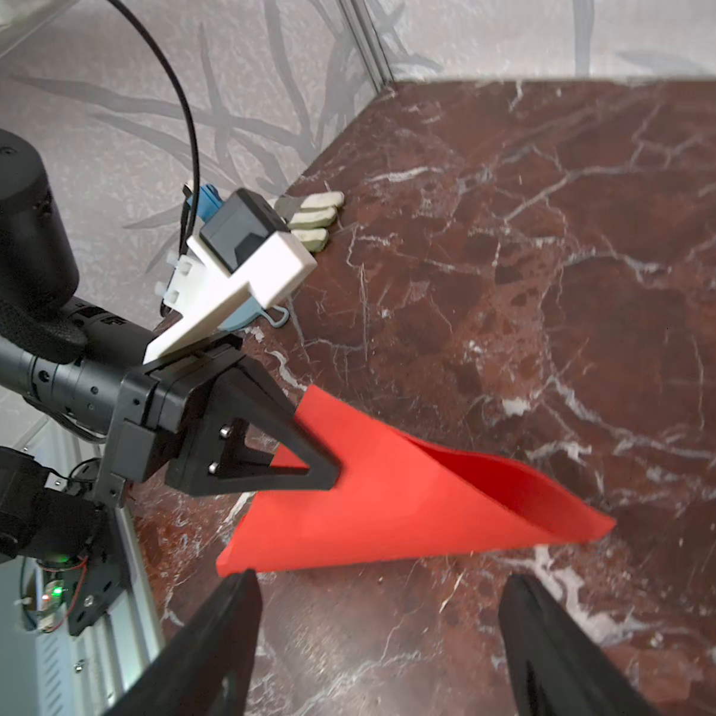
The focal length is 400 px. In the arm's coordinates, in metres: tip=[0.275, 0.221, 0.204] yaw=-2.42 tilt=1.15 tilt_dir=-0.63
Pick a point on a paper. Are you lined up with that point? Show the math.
Paper: at (419, 498)
Where the gripper would land, going straight down: (527, 645)
Gap right in the picture: about -0.026 m
Gap up in the picture: about 0.056 m
Picture right, in the arm's axes = (cos(yaw), sin(yaw)) = (cos(-2.42), sin(-2.42)) = (-0.751, -0.661)
Picture up, in the arm's axes = (-sin(yaw), cos(yaw)) = (0.661, -0.751)
Move = gap right * picture right + gap up * picture up = -0.026 * (-0.751, -0.661) + 0.056 * (0.661, -0.751) = (0.057, -0.025) m
New position = tip + move = (0.275, 0.221) + (0.057, -0.025) = (0.332, 0.196) m
Length of the move = sqrt(0.057^2 + (-0.025)^2) = 0.062 m
Lined up (within 0.02 m)? 0.062 >= 0.02, so no
